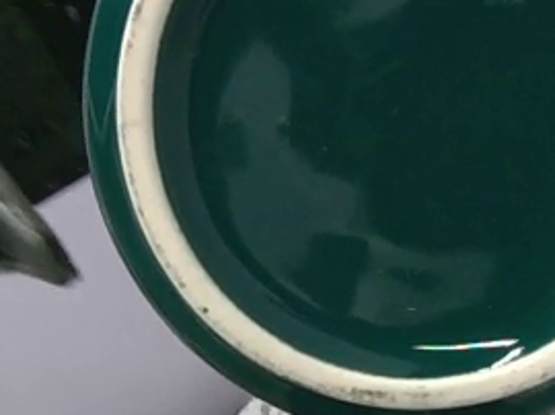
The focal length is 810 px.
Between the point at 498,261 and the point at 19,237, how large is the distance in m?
0.116

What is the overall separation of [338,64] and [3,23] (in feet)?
0.540

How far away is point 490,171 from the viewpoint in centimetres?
9.9

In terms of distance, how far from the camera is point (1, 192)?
0.584 ft

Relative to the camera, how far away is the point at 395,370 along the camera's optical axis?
0.098 m

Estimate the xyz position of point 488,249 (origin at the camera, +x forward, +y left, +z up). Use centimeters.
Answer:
(10.1, -2.7, -0.5)

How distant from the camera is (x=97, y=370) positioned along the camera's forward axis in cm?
77.9

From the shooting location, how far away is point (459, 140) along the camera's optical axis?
0.324 feet

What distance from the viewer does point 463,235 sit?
0.332ft

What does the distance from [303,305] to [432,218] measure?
0.021 meters

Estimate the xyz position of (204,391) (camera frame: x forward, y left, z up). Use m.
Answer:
(0.829, 0.074, -0.188)

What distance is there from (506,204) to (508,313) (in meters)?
0.014

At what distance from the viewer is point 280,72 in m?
0.102

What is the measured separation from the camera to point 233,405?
2.747 ft

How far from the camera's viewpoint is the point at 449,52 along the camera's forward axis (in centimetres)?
9.7

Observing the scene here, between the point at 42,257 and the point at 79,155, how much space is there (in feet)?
0.257

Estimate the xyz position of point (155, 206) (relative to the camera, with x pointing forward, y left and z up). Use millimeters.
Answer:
(97, 14, 0)

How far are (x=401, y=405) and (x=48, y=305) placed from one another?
678 millimetres
